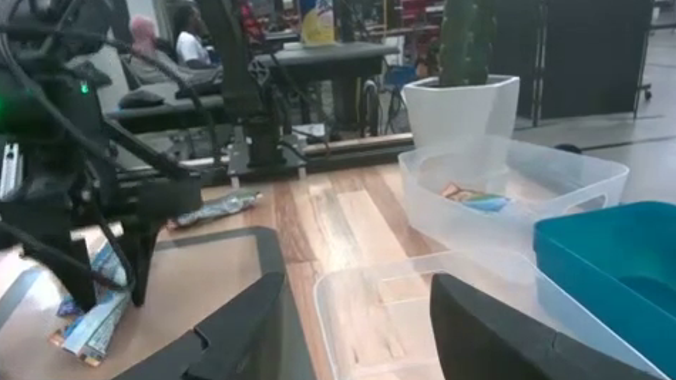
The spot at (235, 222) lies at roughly 600 mm from the camera.
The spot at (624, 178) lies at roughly 425 mm from the camera.
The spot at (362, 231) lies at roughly 544 mm from the camera.
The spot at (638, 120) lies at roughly 3675 mm from the camera.
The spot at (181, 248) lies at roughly 540 mm from the camera.
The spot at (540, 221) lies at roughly 376 mm from the camera.
